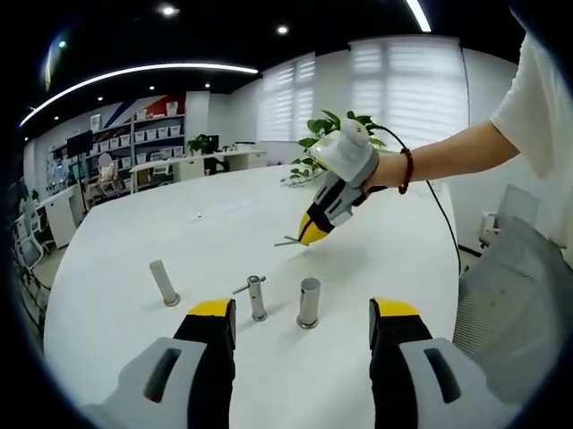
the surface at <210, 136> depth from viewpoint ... 3.18 m
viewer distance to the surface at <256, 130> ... 4.04 m
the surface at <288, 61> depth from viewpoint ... 2.88 m
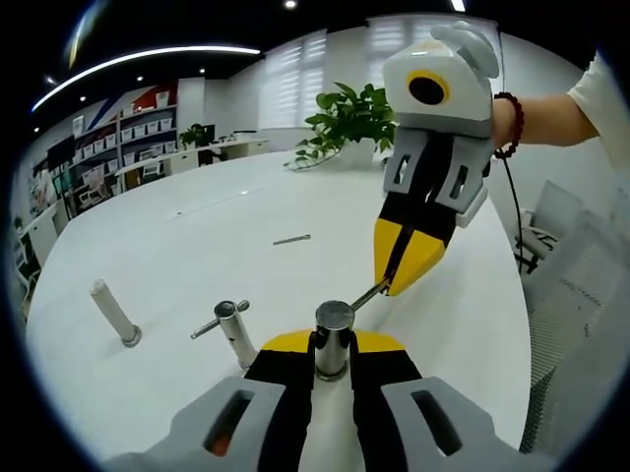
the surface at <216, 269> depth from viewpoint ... 0.21 m
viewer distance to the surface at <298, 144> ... 0.78 m
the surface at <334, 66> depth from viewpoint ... 2.21 m
